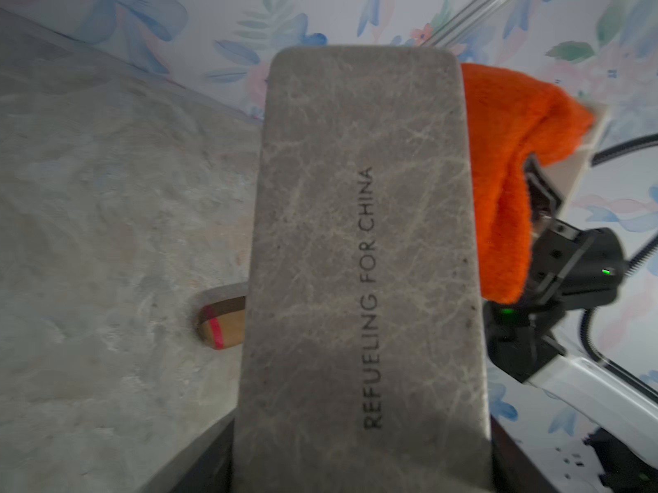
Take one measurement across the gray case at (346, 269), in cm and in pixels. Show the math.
Physical size ~ 6.2 cm
Edge pixels: (250, 269), (477, 269)
Apparent size = 477 - 250 = 227 px
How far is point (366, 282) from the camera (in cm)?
7.5
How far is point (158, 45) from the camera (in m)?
0.430
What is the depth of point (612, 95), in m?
0.578
